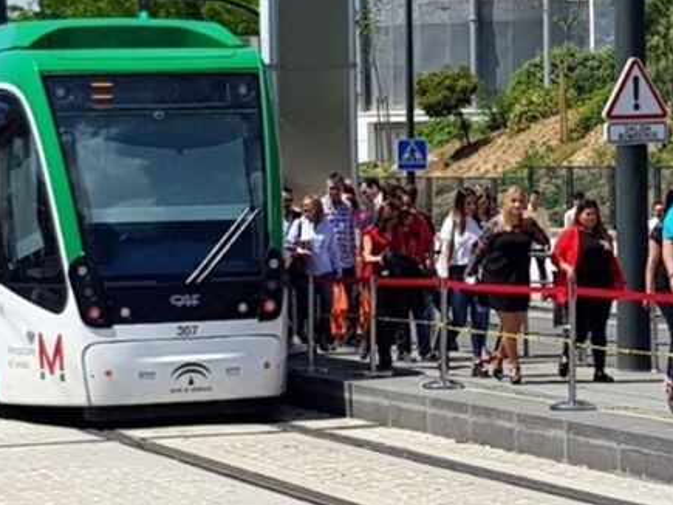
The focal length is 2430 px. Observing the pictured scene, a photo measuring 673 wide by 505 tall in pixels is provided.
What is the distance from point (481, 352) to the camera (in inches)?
842

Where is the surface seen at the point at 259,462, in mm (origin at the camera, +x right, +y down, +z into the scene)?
(-540, 1469, 17216)

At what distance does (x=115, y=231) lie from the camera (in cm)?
1958

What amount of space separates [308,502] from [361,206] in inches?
466

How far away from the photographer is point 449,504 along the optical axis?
47.3ft

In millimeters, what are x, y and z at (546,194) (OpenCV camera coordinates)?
(4272, -1175, 49304)

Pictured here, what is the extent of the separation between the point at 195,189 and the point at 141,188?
448 mm

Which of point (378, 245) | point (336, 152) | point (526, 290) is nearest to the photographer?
point (526, 290)

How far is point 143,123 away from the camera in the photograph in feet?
65.3

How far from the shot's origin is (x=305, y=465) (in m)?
16.9

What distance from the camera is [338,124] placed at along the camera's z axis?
2910cm

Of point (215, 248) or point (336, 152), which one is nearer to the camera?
point (215, 248)

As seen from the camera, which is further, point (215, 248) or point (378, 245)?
point (378, 245)

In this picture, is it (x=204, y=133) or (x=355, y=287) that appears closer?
(x=204, y=133)

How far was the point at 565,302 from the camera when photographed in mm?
19231

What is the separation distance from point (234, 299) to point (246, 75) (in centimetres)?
196

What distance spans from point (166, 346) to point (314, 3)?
10910mm

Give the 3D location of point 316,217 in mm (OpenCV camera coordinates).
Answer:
(-202, -352, 24604)

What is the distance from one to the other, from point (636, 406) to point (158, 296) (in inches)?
167

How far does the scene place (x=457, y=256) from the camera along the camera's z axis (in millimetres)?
24152

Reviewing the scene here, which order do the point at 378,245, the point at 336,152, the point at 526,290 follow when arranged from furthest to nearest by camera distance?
the point at 336,152, the point at 378,245, the point at 526,290

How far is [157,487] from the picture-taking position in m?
15.8

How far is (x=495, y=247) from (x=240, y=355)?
2.36 meters
